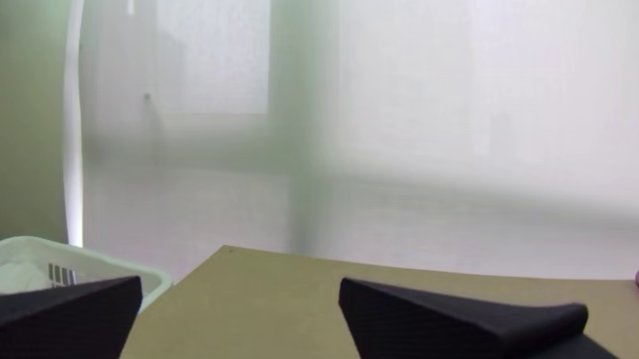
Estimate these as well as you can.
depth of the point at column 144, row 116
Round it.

0.61 meters from the camera.

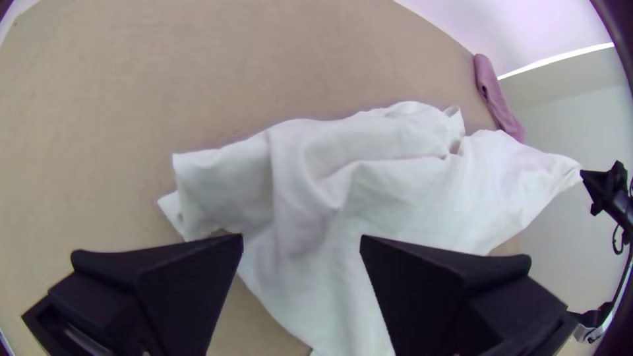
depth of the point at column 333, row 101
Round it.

0.20 meters from the camera.

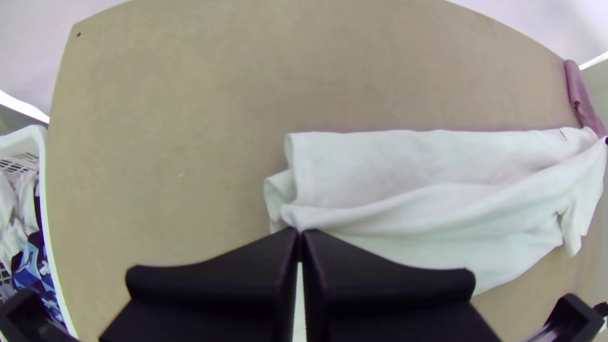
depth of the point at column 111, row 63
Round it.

0.18 meters from the camera.

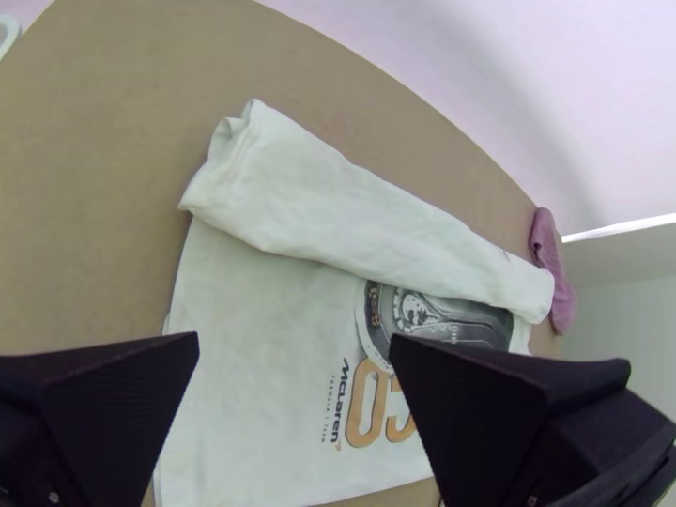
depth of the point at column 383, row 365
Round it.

0.34 meters from the camera.

